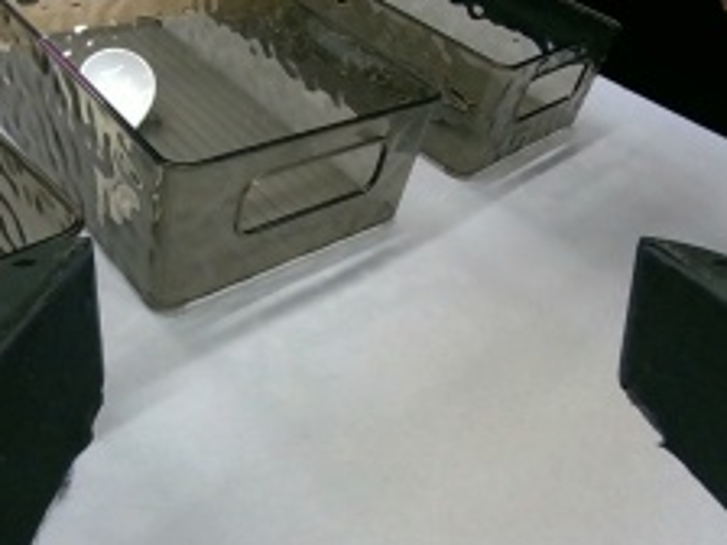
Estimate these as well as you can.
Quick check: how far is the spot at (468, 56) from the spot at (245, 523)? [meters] 0.273
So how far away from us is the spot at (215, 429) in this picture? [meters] 0.259
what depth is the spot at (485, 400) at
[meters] 0.304
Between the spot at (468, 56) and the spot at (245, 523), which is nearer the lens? spot at (245, 523)
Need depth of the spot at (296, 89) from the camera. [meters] 0.415
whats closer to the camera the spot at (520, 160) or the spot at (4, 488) spot at (4, 488)
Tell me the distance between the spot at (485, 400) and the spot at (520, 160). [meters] 0.212
